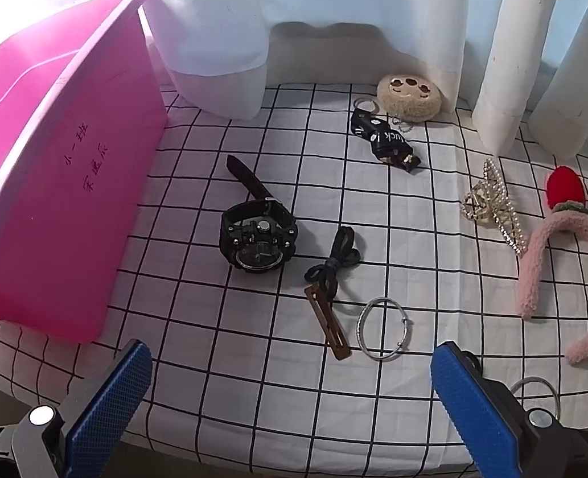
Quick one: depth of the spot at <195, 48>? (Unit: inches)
approx. 12.5 inches
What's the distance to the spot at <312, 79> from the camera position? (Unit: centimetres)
approx. 42.3 centimetres
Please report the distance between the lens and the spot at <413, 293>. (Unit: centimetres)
approx. 29.2 centimetres
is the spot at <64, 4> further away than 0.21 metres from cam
yep
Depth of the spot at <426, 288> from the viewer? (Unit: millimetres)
approx. 293 millimetres
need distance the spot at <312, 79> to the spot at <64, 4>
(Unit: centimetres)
approx. 34.8 centimetres
